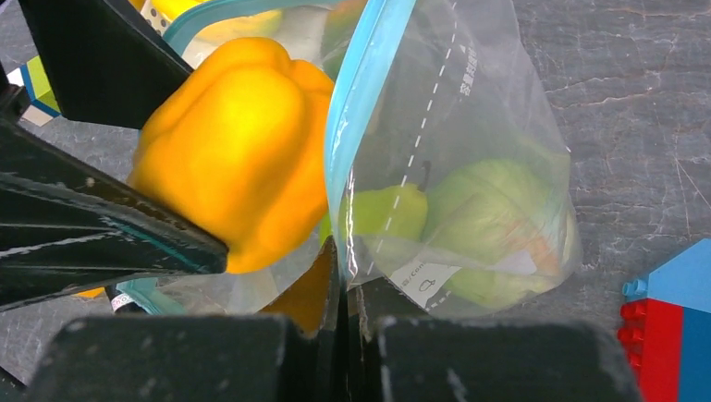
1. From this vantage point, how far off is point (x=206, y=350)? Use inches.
roughly 1.3 in
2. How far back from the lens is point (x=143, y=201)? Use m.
roughly 0.114 m
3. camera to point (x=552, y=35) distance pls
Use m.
roughly 0.366 m
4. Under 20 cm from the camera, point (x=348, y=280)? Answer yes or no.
yes
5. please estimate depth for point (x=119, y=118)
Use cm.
roughly 17.0 cm
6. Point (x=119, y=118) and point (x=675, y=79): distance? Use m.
roughly 0.405 m
